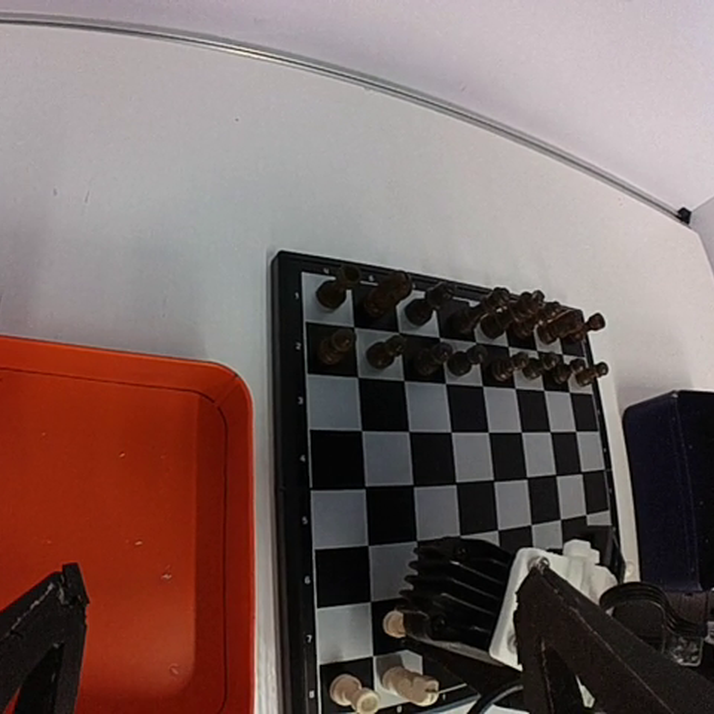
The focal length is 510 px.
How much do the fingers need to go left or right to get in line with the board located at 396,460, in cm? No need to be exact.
5 cm to the right
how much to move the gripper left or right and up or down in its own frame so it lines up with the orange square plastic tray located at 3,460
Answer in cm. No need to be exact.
15 cm to the left / 6 cm down
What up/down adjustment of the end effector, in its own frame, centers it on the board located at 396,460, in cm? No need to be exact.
9 cm down
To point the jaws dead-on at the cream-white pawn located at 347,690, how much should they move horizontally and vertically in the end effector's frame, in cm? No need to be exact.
2 cm to the right / 16 cm down
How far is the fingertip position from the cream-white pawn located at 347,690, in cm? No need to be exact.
approx. 17 cm
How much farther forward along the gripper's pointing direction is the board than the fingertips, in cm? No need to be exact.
approx. 17 cm
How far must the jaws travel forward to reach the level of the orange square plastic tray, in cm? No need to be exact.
approx. 11 cm
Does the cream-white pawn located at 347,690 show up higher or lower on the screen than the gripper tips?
lower
